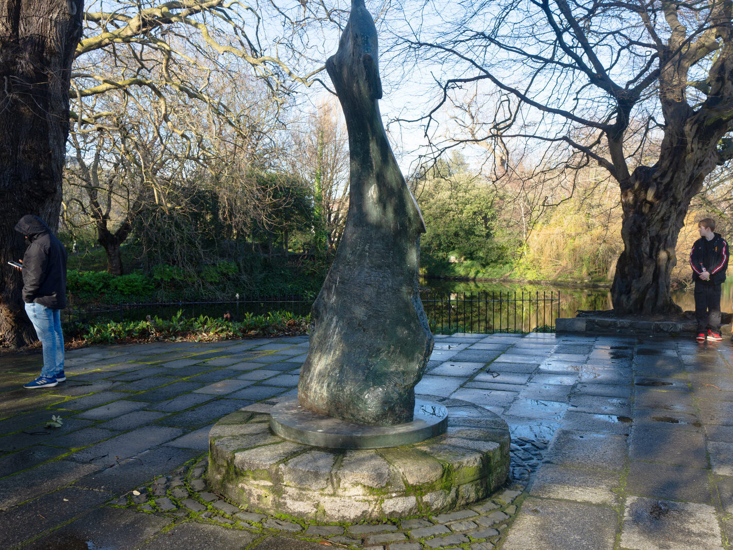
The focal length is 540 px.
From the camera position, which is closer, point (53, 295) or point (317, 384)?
point (317, 384)

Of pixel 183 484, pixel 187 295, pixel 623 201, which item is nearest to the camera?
pixel 183 484

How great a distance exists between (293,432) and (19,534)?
1519 mm

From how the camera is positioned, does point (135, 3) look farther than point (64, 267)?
Yes

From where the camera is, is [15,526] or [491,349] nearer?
[15,526]

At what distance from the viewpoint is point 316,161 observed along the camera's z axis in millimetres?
24266

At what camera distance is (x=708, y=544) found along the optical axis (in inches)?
106

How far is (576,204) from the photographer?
24203 millimetres

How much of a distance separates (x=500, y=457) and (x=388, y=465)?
2.61ft

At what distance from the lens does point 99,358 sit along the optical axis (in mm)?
7855

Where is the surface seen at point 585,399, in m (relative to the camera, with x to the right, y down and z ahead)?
(2.23, 1.27, 5.55)

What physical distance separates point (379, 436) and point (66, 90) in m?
8.22

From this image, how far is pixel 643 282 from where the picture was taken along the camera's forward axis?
11.0m

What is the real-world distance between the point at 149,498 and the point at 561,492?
8.21 ft

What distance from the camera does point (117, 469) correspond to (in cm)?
373

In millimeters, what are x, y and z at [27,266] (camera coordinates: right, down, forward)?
(-3725, -96, 5973)

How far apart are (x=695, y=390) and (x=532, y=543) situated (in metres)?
4.14

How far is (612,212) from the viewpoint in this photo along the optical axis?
22625 millimetres

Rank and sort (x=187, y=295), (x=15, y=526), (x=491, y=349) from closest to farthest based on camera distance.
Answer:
(x=15, y=526)
(x=491, y=349)
(x=187, y=295)

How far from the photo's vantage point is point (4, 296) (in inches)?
332

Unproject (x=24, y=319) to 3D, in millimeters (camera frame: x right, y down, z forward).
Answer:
(-5393, 707, 8570)

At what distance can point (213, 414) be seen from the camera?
5027mm

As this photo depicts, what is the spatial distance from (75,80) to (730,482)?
11.8 meters
